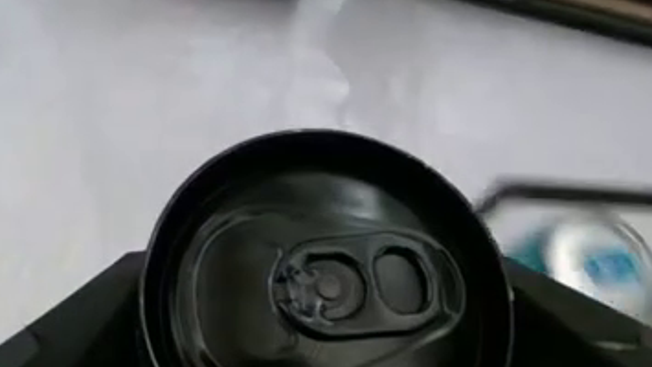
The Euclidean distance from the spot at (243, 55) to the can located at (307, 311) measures 42 centimetres.
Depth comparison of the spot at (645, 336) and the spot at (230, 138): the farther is the spot at (230, 138).
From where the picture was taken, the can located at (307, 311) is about 9 centimetres away.
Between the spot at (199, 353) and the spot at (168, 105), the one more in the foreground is the spot at (199, 353).
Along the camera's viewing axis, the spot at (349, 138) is 10 centimetres out.
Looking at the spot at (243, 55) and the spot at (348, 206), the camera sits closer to the spot at (348, 206).
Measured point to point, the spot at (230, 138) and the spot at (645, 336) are 39 centimetres apart.
